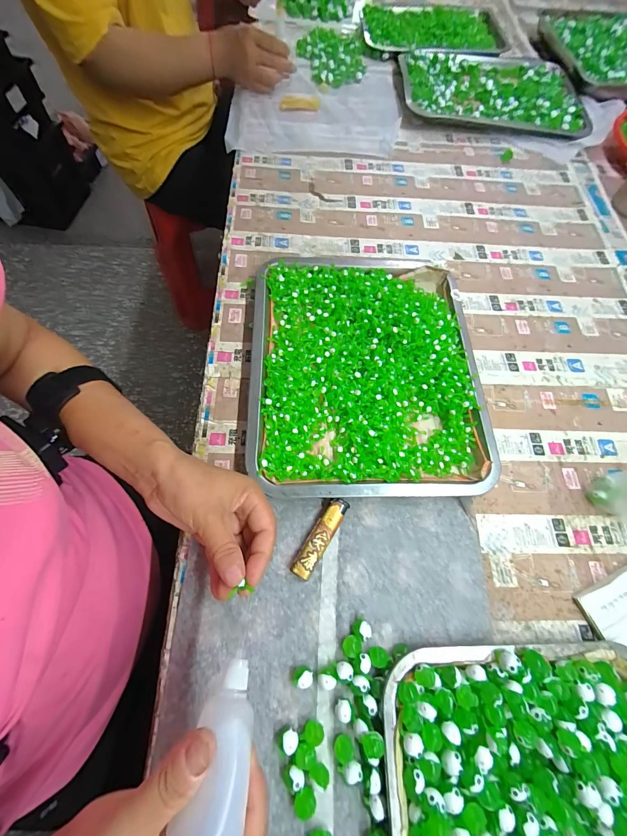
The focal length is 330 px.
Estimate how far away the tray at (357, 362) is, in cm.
38.9
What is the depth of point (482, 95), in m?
0.634
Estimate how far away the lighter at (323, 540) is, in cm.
31.7
